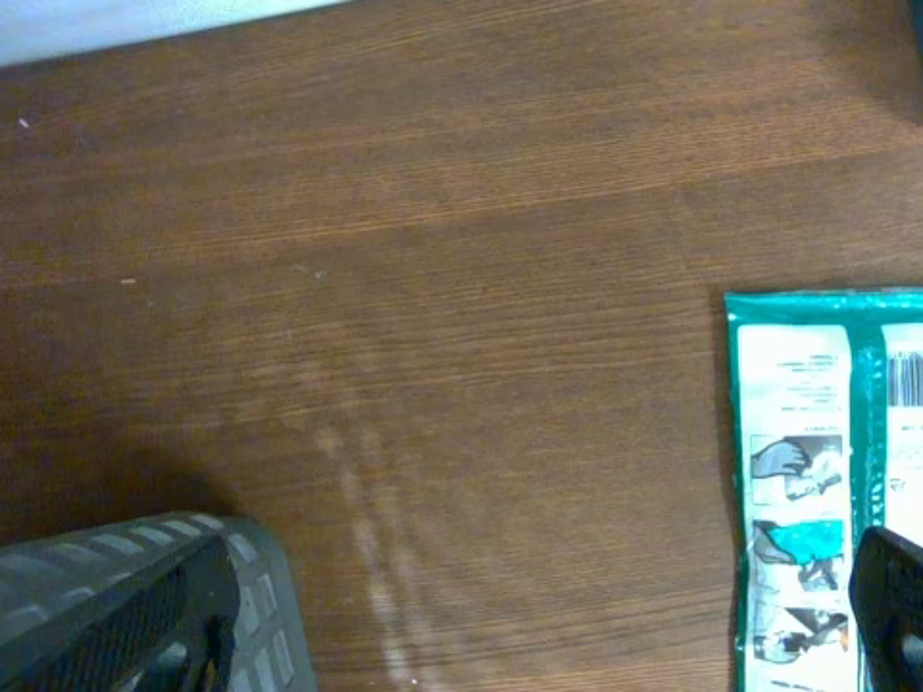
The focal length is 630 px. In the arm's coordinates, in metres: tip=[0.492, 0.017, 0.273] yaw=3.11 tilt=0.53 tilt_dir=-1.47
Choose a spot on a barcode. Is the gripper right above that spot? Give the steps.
Barcode: pixel (916, 368)
Going straight down, the gripper lands at: (582, 434)
Gap right in the picture ≈ 0.187 m
Gap up in the picture ≈ 0.041 m
Picture right, in the arm's axes = (cos(yaw), sin(yaw)) = (cos(3.11), sin(3.11)) = (-1.000, 0.032)
Picture up, in the arm's axes = (-sin(yaw), cos(yaw)) = (-0.032, -1.000)
Move = gap right * picture right + gap up * picture up = 0.187 * (-1.000, 0.032) + 0.041 * (-0.032, -1.000) = (-0.188, -0.035) m
Target = tip + move = (0.492, 0.017) + (-0.188, -0.035) = (0.304, -0.018) m
Distance to move = sqrt((-0.188)^2 + (-0.035)^2) = 0.191 m
Lined up (within 0.02 m)? 0.191 >= 0.02, so no
